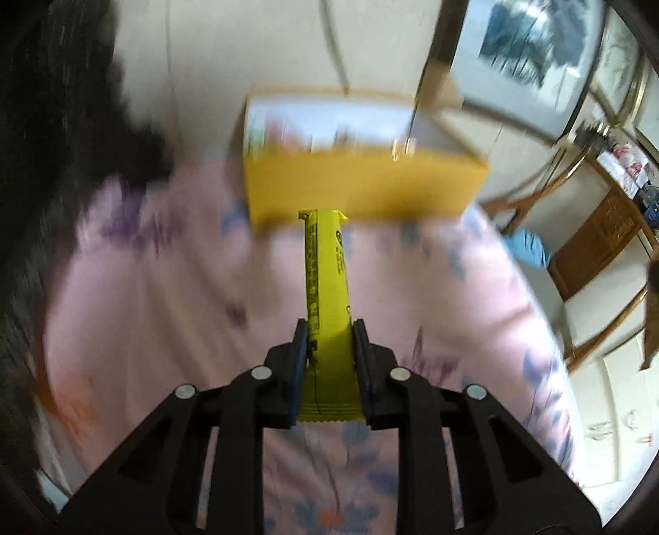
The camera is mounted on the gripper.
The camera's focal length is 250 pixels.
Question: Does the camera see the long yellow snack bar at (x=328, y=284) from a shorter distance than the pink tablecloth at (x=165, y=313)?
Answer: Yes.

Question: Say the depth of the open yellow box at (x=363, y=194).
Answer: 28.6 cm.

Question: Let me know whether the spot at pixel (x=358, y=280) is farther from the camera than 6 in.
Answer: Yes.

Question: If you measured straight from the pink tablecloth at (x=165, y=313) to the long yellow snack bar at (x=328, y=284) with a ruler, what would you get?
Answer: 21.3 cm.

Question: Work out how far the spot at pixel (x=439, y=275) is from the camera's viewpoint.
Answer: 31.1 cm.

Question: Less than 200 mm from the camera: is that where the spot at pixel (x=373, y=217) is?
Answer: No.

